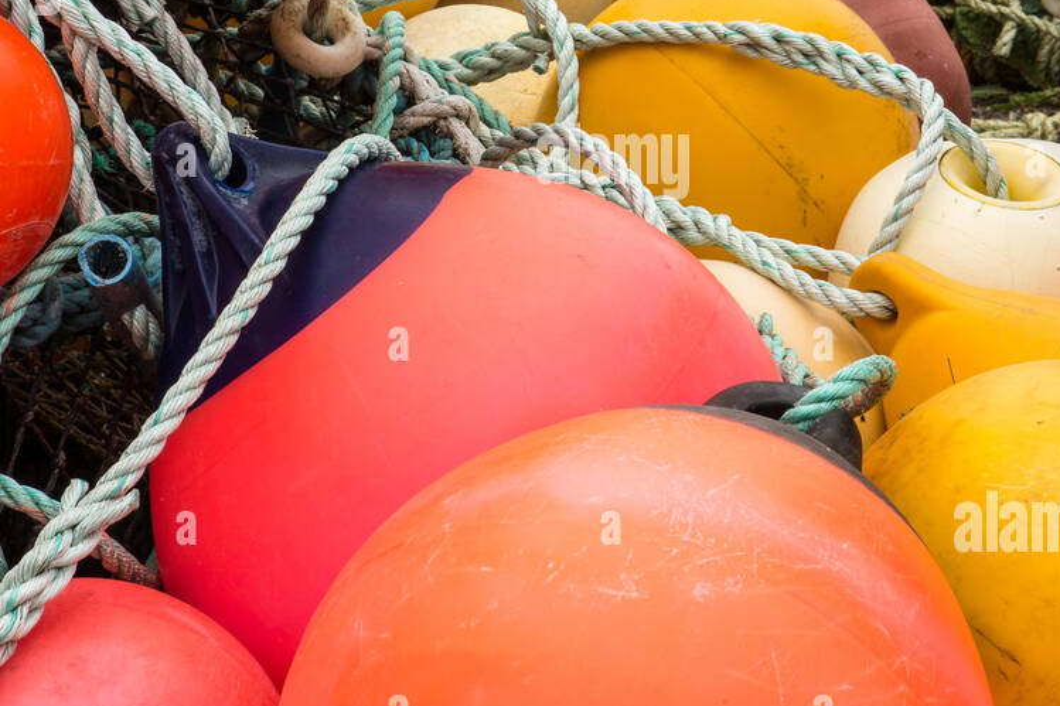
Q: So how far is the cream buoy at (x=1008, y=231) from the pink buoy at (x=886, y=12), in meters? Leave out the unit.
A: 0.47
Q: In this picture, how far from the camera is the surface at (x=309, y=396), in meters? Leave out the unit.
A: 1.53
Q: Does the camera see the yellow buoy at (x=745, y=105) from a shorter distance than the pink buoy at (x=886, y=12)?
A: yes
